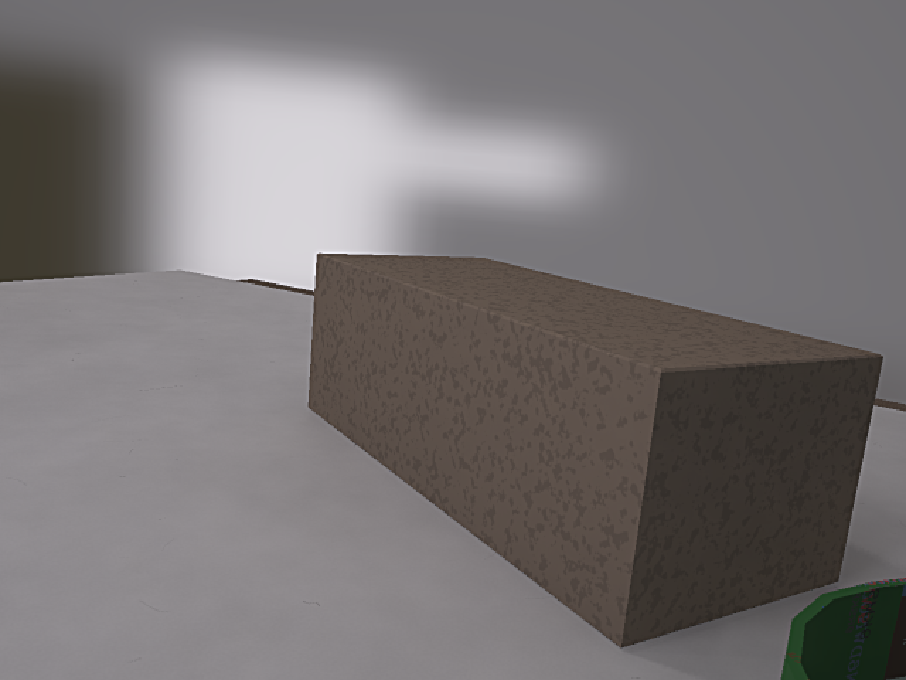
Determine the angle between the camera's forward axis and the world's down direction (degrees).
78
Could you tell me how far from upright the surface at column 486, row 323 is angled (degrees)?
0
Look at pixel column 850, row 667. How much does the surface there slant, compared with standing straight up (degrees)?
0
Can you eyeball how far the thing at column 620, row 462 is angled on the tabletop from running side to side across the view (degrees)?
59
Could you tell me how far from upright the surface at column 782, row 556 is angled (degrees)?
0
